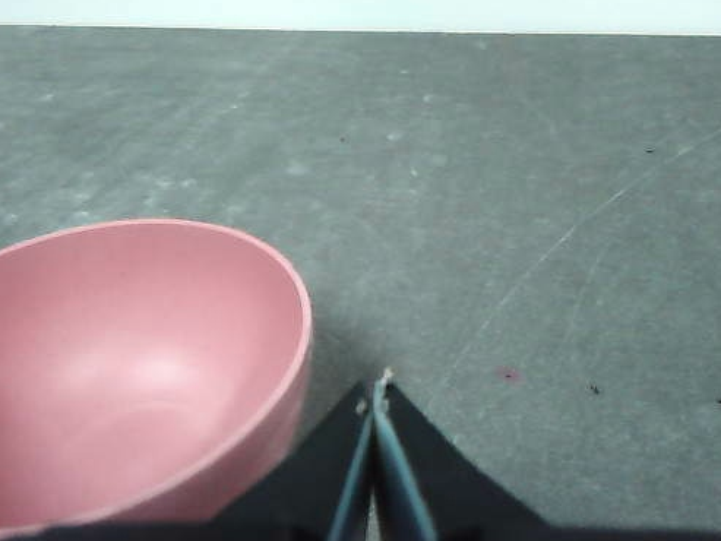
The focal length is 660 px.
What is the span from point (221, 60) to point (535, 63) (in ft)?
1.022

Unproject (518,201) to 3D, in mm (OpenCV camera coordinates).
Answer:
(101, -45, 420)

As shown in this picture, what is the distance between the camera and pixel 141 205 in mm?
437

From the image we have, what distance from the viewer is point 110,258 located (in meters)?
0.282

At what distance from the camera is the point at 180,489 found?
167 millimetres

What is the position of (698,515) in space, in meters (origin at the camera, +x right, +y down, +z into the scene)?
(0.121, 0.088, 0.236)

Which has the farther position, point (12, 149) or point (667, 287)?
point (12, 149)

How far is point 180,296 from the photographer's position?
0.285 meters

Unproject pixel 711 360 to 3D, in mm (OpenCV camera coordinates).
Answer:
(159, 41, 297)

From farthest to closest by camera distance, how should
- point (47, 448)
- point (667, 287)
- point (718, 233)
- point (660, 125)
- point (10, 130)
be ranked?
point (10, 130), point (660, 125), point (718, 233), point (667, 287), point (47, 448)

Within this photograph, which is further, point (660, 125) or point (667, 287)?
point (660, 125)

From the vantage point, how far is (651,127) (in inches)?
19.70

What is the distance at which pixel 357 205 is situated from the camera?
0.425 meters

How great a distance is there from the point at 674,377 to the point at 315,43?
543 millimetres

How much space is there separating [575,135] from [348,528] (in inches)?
17.81

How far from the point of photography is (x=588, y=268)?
35.7 cm

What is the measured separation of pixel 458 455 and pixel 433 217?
0.319m

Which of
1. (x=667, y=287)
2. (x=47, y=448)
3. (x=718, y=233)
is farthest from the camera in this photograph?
(x=718, y=233)

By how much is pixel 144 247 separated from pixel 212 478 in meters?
0.135

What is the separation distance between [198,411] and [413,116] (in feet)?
1.111

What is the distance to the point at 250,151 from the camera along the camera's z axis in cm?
49.8

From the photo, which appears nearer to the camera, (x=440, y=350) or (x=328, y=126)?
(x=440, y=350)

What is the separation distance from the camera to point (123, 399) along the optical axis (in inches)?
11.26
